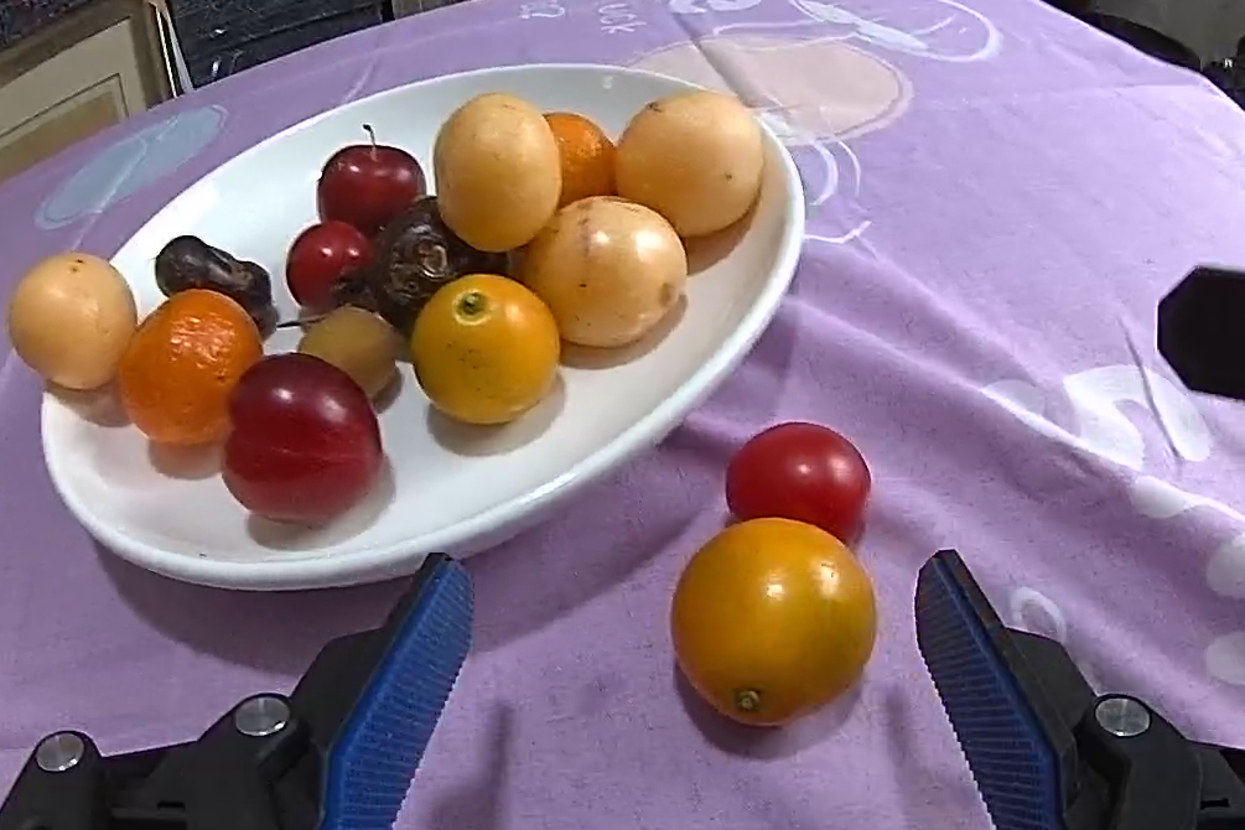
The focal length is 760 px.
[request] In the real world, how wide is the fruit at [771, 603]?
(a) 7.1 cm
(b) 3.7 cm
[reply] (b)
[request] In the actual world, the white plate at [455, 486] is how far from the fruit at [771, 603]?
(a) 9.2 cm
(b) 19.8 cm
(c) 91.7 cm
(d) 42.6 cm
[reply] (a)
